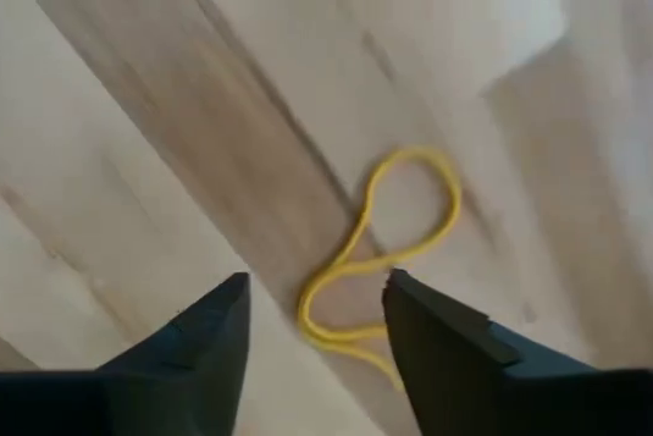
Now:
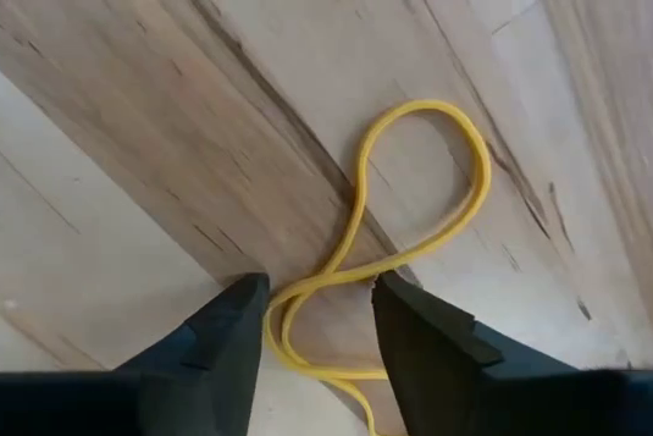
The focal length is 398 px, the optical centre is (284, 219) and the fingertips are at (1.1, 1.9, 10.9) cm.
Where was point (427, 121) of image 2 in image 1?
[418, 165]
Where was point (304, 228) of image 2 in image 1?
[320, 234]
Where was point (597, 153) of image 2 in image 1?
[530, 195]
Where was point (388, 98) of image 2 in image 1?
[390, 147]
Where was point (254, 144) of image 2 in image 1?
[290, 173]
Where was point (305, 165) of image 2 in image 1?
[323, 189]
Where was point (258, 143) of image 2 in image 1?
[292, 172]
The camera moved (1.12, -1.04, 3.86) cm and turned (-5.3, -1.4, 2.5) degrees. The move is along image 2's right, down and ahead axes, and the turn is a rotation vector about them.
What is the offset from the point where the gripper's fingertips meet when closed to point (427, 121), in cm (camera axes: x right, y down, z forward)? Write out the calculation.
In image 1: (418, 165)
Lens distortion: small
With the camera's turn undone = (418, 165) rotated by (5.3, 1.4, -2.5) degrees = (428, 120)
Shift in x = 428 − 427 = 1 px, too small to triangulate
Depth ≈ 9.4 cm
Right of the camera = (x − centre x) × depth ÷ focal length = (427 − 284) × 9.4 ÷ 398 = 3.4 cm
Down from the camera = (y − centre y) × depth ÷ focal length = (121 − 219) × 9.4 ÷ 398 = -2.3 cm
From the fingertips = (right, down, depth) − fingertips = (3.4, -2.3, 9.4) − (1.1, 1.9, 10.9) = (2.3, -4.2, -1.5) cm
Would the fingertips close on that exact spot? no
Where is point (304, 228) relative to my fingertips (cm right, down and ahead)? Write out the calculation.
In image 1: (320, 234)
Lens distortion: small
With the camera's turn undone = (320, 234) rotated by (5.3, 1.4, -2.5) degrees = (330, 195)
Shift in y = 195 − 228 = -33 px
Pixels from centre = 195 − 219 = -24 px
Depth = (focal length × move down − pixels from centre × move ahead) ÷ shift = (398 × (-1.04) − (-24) × 3.86) ÷ (-33) = (-413.92 − (-92.64)) ÷ (-33) = -321.28 ÷ (-33) = 9.7 cm
Right of the camera = (x − centre x) × depth ÷ focal length = (304 − 284) × 9.7 ÷ 398 = 0.5 cm
Down from the camera = (y − centre y) × depth ÷ focal length = (228 − 219) × 9.7 ÷ 398 = 0.2 cm
From the fingertips = (right, down, depth) − fingertips = (0.5, 0.2, 9.7) − (1.1, 1.9, 10.9) = (-0.6, -1.7, -1.2) cm
Would the fingertips close on that exact spot? no
